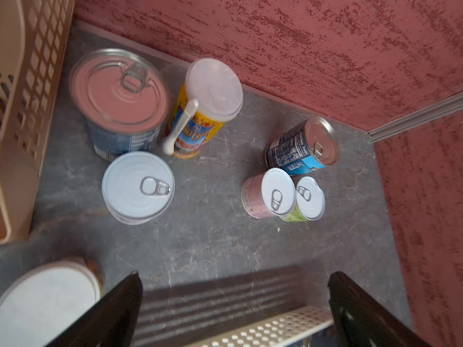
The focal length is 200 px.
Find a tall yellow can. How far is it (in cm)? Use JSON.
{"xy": [209, 104], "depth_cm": 19.7}
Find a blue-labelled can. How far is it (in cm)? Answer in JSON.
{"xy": [303, 151], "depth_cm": 32.0}
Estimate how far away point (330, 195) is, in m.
0.486
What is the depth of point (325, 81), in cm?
46.9
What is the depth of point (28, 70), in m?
0.185
